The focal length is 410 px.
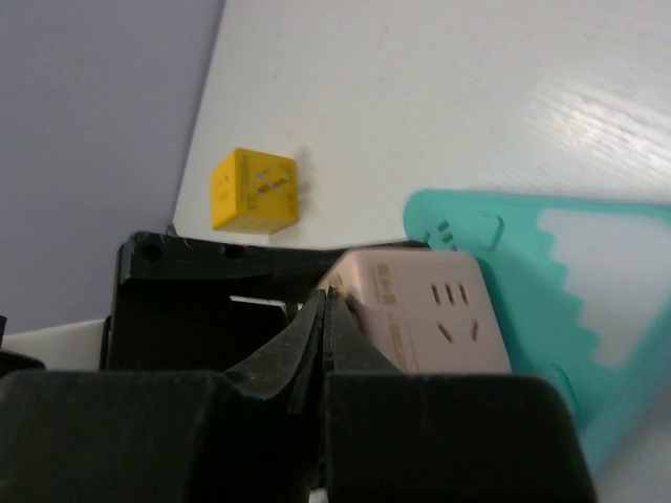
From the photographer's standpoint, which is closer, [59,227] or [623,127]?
[623,127]

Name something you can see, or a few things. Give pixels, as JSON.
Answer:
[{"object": "teal holder", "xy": [587, 304]}]

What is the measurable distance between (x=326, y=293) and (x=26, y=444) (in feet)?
0.371

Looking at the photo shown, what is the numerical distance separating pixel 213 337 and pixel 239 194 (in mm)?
188

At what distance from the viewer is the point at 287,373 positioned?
0.076 meters

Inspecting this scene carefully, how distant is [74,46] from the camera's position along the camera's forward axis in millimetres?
513

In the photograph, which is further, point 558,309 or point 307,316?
point 558,309

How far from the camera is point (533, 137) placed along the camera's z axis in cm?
19.5

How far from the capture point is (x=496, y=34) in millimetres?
213

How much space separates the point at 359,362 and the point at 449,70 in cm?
20.6

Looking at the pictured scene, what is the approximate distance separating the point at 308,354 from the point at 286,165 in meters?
0.292

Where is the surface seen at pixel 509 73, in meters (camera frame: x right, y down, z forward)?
(0.083, -0.089, 0.206)

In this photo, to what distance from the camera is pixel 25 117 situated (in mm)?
526

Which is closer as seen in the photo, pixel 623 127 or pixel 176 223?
pixel 623 127

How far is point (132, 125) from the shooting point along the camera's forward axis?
23.50 inches

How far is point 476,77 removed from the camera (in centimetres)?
22.1

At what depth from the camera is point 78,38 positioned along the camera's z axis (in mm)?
511

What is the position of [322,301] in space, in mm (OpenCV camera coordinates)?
(-7, 16, 131)
